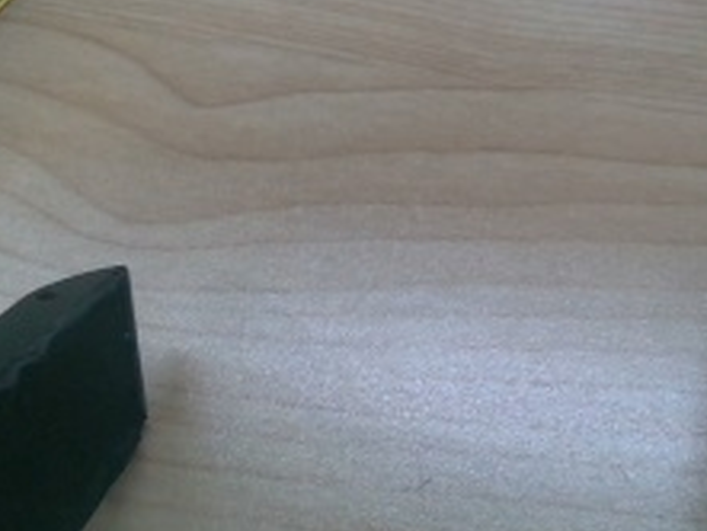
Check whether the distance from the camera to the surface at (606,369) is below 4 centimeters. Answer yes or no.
no
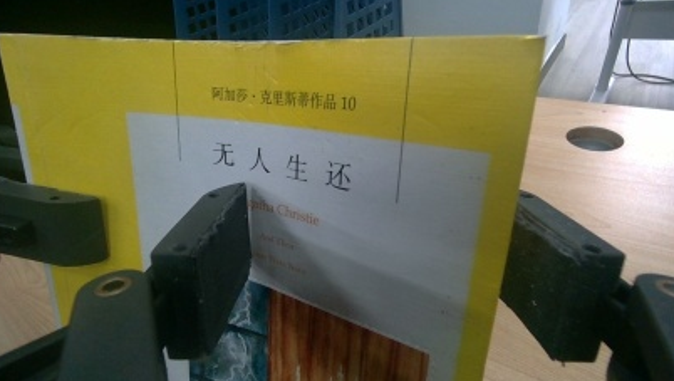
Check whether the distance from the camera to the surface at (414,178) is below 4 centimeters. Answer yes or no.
no
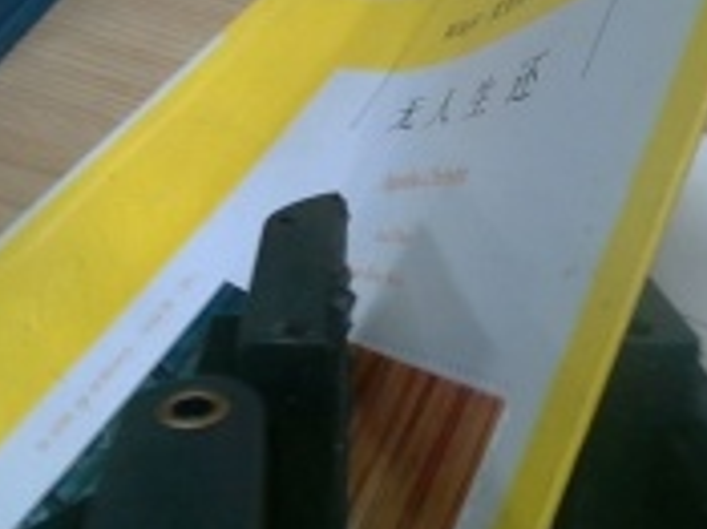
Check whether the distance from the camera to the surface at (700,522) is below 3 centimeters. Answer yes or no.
no
